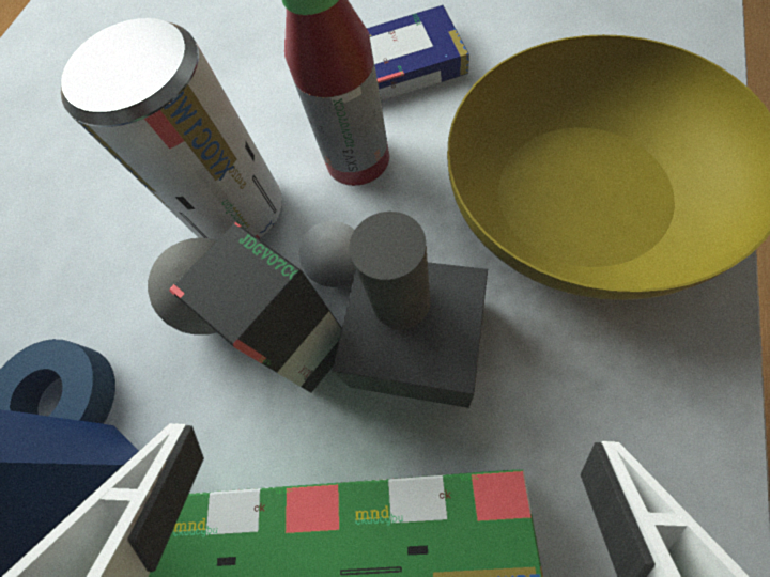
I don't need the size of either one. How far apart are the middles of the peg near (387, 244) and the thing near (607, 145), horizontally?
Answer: 13.8 centimetres
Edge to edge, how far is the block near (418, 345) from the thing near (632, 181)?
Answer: 1.0 centimetres
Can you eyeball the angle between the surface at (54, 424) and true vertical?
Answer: 0 degrees
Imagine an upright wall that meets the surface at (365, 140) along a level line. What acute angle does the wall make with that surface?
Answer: 0 degrees
